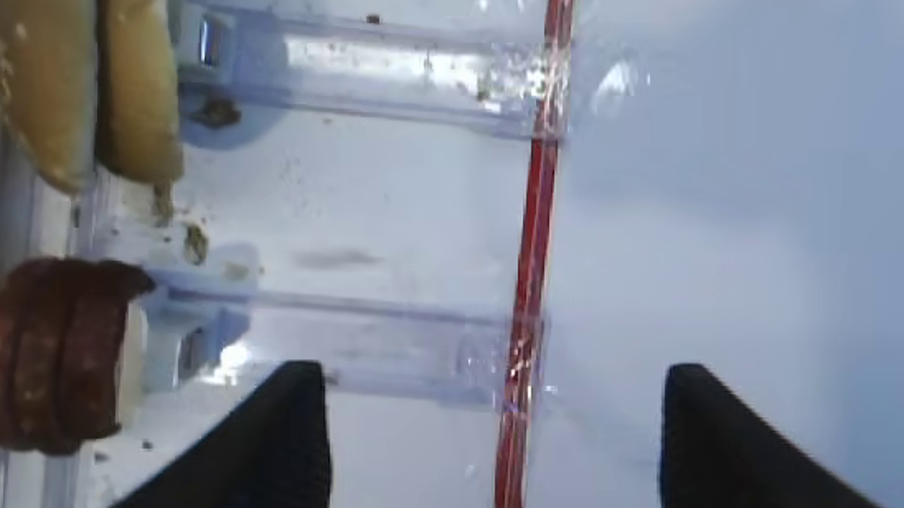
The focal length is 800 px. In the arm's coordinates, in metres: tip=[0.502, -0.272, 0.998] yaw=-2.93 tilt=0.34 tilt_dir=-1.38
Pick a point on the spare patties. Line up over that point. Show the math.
Spare patties: at (45, 352)
Spot straight below the gripper: (486, 268)
Error right in the image ≈ -0.132 m
Error up in the image ≈ -0.018 m
Image right, in the arm's axes = (cos(yaw), sin(yaw)) = (cos(-2.93), sin(-2.93)) = (-0.978, -0.210)
Image up, in the arm's axes = (-sin(yaw), cos(yaw)) = (0.210, -0.978)
Move = error right × image right + error up × image up = -0.132 × (-0.978, -0.210) + (-0.018) × (0.210, -0.978) = (0.125, 0.045) m
Target = tip + move = (0.502, -0.272) + (0.125, 0.045) = (0.627, -0.227) m
Length of the move = √(0.125² + 0.045²) = 0.133 m
Already lined up (within 0.02 m)? 0.133 ≥ 0.02, so no
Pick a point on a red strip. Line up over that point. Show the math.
Red strip: at (536, 210)
Spot straight below the gripper: (486, 268)
Error right in the image ≈ 0.019 m
Error up in the image ≈ 0.023 m
Image right, in the arm's axes = (cos(yaw), sin(yaw)) = (cos(-2.93), sin(-2.93)) = (-0.978, -0.210)
Image up, in the arm's axes = (-sin(yaw), cos(yaw)) = (0.210, -0.978)
Move = error right × image right + error up × image up = 0.019 × (-0.978, -0.210) + 0.023 × (0.210, -0.978) = (-0.014, -0.026) m
Target = tip + move = (0.502, -0.272) + (-0.014, -0.026) = (0.488, -0.298) m
Length of the move = √((-0.014)² + (-0.026)²) = 0.030 m
Already lined up (within 0.02 m)? 0.030 ≥ 0.02, so no
